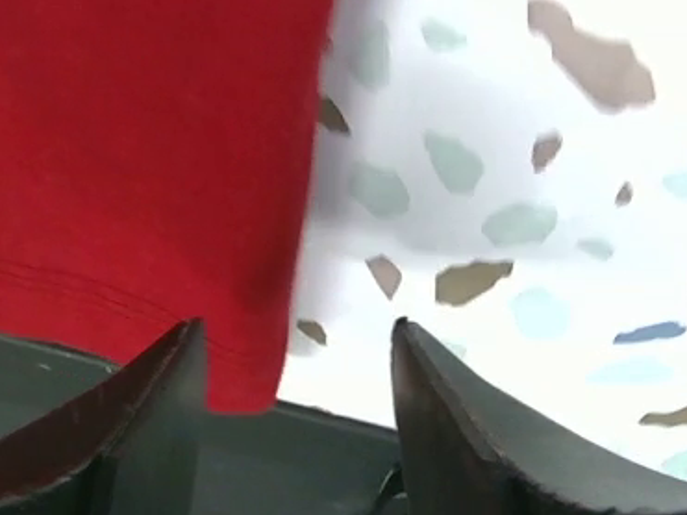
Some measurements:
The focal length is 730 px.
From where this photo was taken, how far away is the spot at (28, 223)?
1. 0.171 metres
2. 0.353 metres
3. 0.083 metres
1.
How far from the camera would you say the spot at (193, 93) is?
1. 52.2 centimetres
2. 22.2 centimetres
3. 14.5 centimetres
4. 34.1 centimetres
3.
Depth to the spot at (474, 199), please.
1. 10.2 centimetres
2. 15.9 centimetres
2.
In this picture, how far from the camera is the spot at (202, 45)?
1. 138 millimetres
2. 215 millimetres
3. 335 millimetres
1.
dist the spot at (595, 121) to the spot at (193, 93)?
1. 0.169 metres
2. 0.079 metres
2.
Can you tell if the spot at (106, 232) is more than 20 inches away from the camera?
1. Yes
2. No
2.
